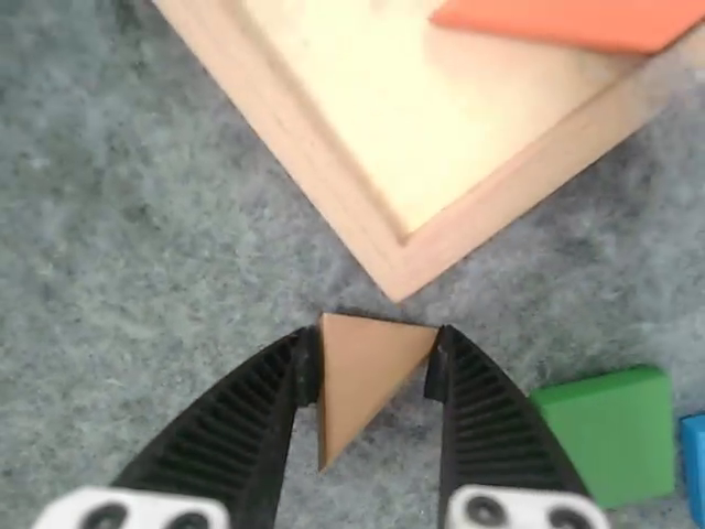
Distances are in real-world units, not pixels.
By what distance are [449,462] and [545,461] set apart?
16mm

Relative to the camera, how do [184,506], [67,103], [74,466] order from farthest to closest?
[74,466] → [67,103] → [184,506]

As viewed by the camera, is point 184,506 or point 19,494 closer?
point 184,506

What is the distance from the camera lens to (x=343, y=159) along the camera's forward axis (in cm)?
11.1

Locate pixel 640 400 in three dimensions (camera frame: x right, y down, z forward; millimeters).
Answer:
(72, 35, 130)

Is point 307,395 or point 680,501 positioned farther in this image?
point 680,501

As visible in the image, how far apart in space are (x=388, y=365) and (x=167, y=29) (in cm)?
8.8

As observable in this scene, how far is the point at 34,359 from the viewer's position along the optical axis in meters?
0.120

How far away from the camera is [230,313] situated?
122 mm

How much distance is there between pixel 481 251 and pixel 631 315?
4.5 cm

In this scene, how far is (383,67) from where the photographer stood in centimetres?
10.9

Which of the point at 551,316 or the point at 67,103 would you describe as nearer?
the point at 67,103

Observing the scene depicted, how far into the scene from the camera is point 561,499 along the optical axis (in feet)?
0.248

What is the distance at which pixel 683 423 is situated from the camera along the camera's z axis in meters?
0.143

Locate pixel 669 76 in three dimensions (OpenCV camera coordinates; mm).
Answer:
(68, -42, 110)

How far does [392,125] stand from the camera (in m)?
0.113

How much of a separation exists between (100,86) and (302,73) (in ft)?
0.140

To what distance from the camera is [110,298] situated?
11.8 cm

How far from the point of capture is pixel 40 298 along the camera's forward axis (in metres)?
0.116

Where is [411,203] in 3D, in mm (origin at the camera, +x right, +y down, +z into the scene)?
(11, -15, 117)

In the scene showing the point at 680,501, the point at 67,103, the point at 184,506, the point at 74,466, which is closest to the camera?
the point at 184,506

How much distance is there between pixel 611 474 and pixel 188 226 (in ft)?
0.420

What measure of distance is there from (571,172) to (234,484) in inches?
3.67
